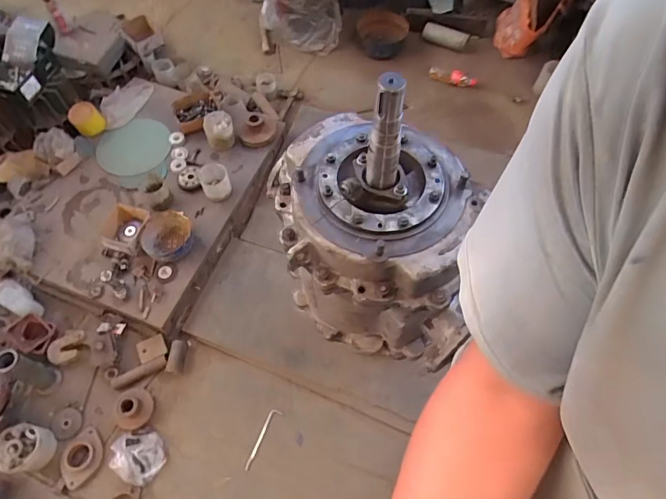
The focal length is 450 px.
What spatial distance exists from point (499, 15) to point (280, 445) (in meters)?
2.395

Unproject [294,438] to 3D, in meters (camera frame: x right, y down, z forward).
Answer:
(-0.118, 0.569, 1.381)

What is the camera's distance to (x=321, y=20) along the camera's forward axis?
220.5 cm

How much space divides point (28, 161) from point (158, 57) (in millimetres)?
718

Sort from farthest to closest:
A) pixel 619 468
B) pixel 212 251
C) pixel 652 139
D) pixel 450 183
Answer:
pixel 212 251 > pixel 450 183 > pixel 619 468 > pixel 652 139

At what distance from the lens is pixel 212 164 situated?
5.313 ft

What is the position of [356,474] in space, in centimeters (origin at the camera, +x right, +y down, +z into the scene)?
(6.6, 65.1, 134.1)

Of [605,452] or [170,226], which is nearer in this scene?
[605,452]

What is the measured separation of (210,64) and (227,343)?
1535 millimetres

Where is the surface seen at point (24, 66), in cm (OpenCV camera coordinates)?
(-113.6, -67.4, 159.4)

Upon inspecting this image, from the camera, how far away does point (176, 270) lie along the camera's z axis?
59.72 inches

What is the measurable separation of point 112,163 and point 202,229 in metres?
0.472

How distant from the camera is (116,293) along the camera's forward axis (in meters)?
1.435

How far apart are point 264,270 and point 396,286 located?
2.485ft

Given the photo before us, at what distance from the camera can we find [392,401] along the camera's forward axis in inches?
54.68

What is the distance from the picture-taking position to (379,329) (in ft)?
3.678

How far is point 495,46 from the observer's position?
2379 mm

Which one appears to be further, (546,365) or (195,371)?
(195,371)

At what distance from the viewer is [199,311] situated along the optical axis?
5.101 ft

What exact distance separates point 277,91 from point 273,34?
1.553 ft

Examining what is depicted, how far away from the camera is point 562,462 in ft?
1.278

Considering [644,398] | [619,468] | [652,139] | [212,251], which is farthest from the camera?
[212,251]

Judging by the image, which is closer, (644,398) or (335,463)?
(644,398)
